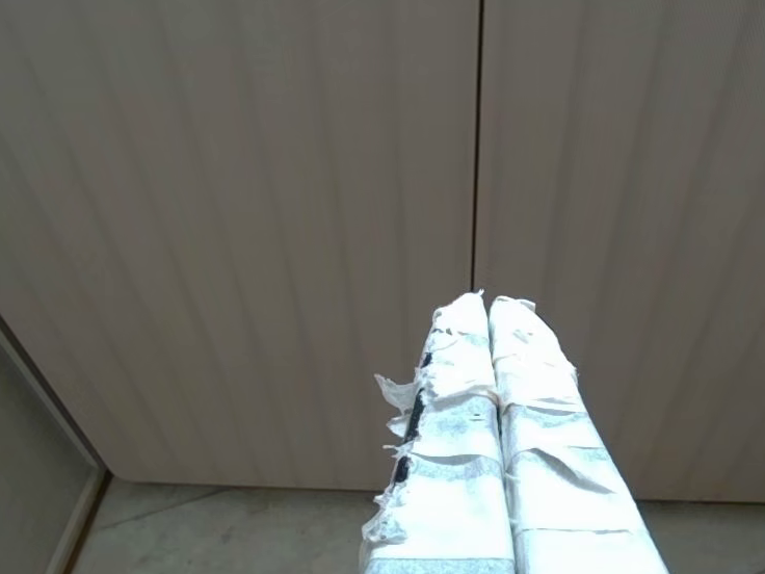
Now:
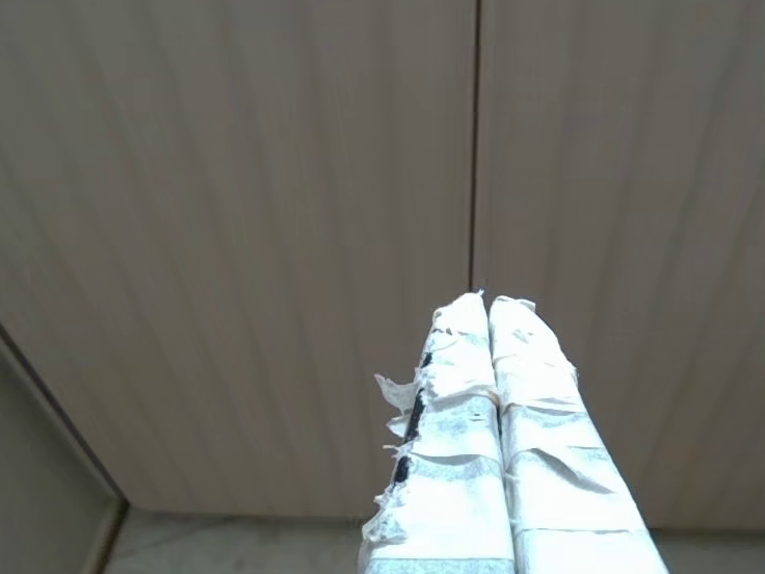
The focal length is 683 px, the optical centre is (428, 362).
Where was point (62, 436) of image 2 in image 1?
[38, 397]
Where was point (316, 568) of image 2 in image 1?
[308, 542]
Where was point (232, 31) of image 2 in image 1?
out of view
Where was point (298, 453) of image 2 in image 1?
[289, 414]
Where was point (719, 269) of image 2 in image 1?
[749, 192]
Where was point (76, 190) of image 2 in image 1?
[37, 97]
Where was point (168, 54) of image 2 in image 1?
out of view
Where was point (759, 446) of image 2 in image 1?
out of view
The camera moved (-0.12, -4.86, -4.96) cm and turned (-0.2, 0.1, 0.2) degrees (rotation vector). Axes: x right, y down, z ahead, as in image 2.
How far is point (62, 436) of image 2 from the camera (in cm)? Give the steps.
Match in image 1: (38, 397)
Lens distortion: small
With the camera's turn undone = (38, 397) rotated by (0.2, -0.1, -0.2) degrees = (37, 396)
Parallax in y = 396 - 436 = -40 px
Pixels from centre = 396 - 362 = 34 px
Depth = (focal length * move down - pixels from centre * move ahead) / parallax = (683 * (-4.86) - 34 * (-4.96)) / (-40) = (-3319.38 - (-168.64)) / (-40) = -3150.74 / (-40) = 78.8 cm
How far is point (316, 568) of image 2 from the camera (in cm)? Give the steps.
Match in image 1: (308, 542)
Lens distortion: small
With the camera's turn undone = (308, 542) rotated by (0.2, -0.1, -0.2) degrees = (308, 540)
Parallax in y = 540 - 568 = -28 px
Pixels from centre = 540 - 362 = 178 px
Depth = (focal length * move down - pixels from centre * move ahead) / parallax = (683 * (-4.86) - 178 * (-4.96)) / (-28) = (-3319.38 - (-882.88)) / (-28) = -2436.5 / (-28) = 87.0 cm
